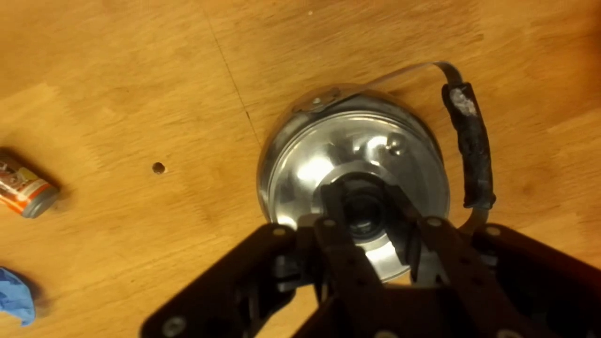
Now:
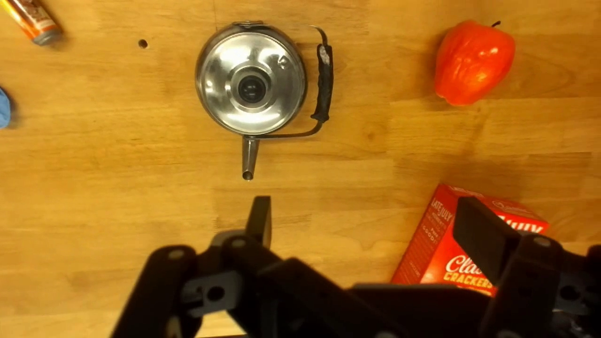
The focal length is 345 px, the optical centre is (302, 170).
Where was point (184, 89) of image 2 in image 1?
[230, 209]
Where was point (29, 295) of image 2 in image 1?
out of view
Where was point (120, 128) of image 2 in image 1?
[166, 281]
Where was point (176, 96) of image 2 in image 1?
[222, 220]
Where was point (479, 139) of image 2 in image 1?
out of view
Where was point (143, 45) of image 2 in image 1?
[160, 169]
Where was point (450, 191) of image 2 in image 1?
out of view
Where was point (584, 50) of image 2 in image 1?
out of view
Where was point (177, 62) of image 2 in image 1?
[209, 176]
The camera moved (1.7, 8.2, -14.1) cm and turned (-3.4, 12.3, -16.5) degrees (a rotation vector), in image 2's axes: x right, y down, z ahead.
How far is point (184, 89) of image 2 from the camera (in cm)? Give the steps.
In image 1: (230, 209)
Lens distortion: small
Corrected for the turn = (230, 209) rotated by (3.4, -12.3, 16.5) degrees = (143, 156)
Parallax in y = 156 - 89 = 67 px
Pixels from centre = 156 - 170 = -14 px
Depth = (focal length * move down - pixels from centre * move ahead) / parallax = (345 * 8.2 - (-14) * (-14.1)) / 67 = (2829 - 197.4) / 67 = 2631.6 / 67 = 39.3 cm
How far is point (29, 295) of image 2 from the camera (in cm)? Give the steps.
In image 1: out of view, so can't triangulate
Depth by eye ≈ 49.0 cm
